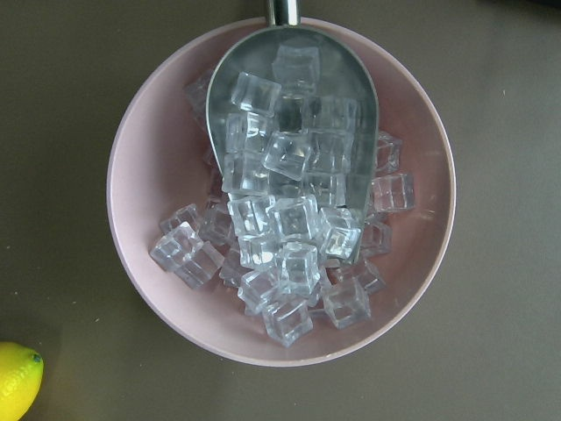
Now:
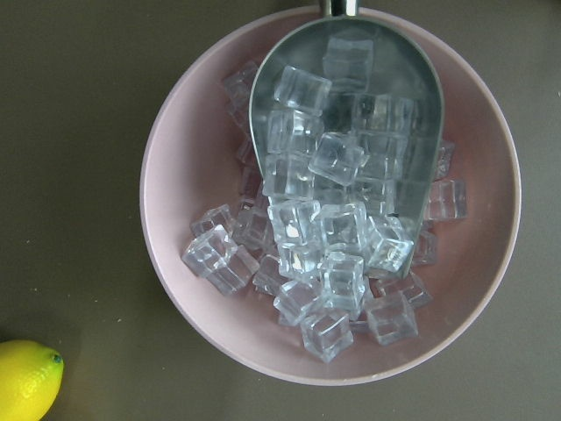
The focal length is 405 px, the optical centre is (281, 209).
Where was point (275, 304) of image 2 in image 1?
[239, 295]
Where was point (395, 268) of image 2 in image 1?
[347, 255]
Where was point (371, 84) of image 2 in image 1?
[318, 87]
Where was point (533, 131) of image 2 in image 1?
[481, 128]
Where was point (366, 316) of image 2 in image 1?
[323, 301]
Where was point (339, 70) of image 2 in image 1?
[288, 75]
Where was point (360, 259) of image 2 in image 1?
[313, 247]
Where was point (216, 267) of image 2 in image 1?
[183, 262]
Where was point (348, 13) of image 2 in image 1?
[290, 23]
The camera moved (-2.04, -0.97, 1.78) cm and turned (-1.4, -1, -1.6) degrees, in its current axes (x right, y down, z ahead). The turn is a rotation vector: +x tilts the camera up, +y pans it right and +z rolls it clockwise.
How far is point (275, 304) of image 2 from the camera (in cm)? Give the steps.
In image 1: (239, 295)
Lens distortion: small
Without the rotation = (239, 295) rotated by (1.4, 1, 1.6) degrees = (244, 283)
Parallax in x = 244 - 275 = -31 px
Pixels from centre = 244 - 281 = -37 px
Depth = (focal length · move right - pixels from centre · move ahead) / parallax = (405 · (-2.04) - (-37) · 1.78) / (-31) = (-826.2 - (-65.86)) / (-31) = -760.34 / (-31) = 24.5 cm
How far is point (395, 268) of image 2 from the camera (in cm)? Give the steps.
In image 1: (347, 255)
Lens distortion: small
Without the rotation = (347, 255) rotated by (1.4, 1, 1.6) degrees = (353, 247)
Parallax in x = 353 - 395 = -42 px
Pixels from centre = 353 - 281 = 72 px
Depth = (focal length · move right - pixels from centre · move ahead) / parallax = (405 · (-2.04) - 72 · 1.78) / (-42) = (-826.2 - 128.16) / (-42) = -954.36 / (-42) = 22.7 cm
